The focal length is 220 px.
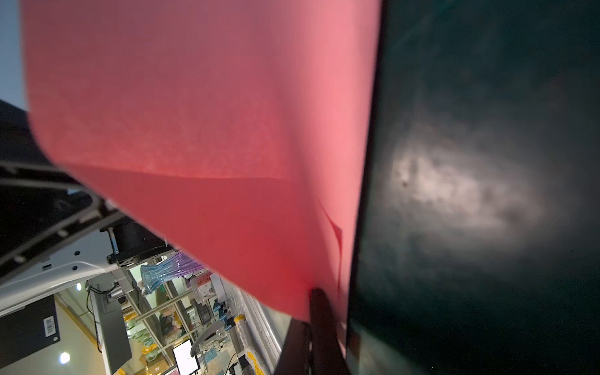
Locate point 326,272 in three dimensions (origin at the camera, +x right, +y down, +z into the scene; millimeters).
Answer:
(9, 28, 80)

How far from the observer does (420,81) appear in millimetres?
35

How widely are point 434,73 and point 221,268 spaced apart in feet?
0.29

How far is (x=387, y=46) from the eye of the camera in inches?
1.45

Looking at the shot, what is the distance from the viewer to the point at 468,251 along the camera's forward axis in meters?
0.04

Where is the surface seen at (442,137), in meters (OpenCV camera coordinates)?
(0.023, -0.008, 0.035)

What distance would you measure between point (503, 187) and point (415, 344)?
0.04 m

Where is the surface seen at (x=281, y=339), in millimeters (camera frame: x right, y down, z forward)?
(-16, 122, 199)

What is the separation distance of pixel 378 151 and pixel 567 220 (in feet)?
0.09

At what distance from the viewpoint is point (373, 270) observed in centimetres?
6.0

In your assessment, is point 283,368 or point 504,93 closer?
point 504,93

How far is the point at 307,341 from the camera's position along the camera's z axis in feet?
0.23

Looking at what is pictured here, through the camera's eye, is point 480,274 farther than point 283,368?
No

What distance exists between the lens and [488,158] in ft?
0.10

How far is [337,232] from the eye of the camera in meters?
0.07

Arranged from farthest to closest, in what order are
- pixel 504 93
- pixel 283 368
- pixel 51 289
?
pixel 51 289, pixel 283 368, pixel 504 93

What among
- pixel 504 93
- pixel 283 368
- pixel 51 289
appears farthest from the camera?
pixel 51 289

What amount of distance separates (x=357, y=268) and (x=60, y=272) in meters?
0.42

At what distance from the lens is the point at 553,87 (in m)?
0.02

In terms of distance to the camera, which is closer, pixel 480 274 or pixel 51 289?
pixel 480 274

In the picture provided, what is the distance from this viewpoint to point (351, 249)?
6.3 cm

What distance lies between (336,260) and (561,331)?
0.05m
